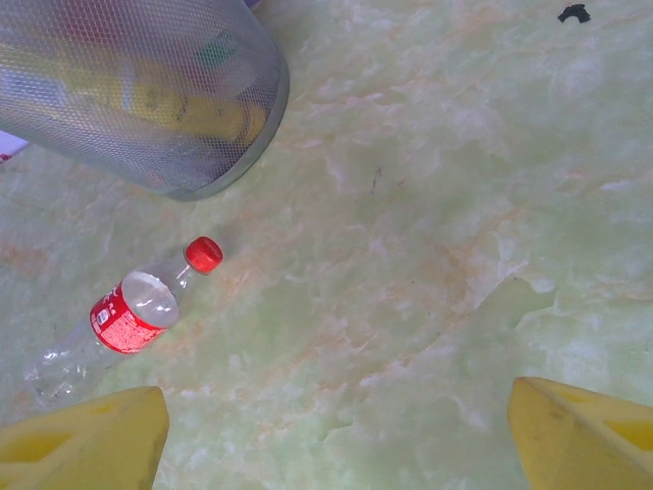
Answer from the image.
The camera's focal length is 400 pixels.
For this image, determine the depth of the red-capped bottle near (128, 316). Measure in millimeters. The camera is 344 millimeters from the red-capped bottle near (128, 316).
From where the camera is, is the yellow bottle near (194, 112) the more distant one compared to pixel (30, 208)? No
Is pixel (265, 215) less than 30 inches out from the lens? Yes
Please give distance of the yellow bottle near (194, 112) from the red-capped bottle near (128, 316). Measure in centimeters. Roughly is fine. About 18 centimeters.
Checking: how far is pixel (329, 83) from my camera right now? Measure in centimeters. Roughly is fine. Somewhere near 39 centimeters.
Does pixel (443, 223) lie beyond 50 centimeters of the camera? No
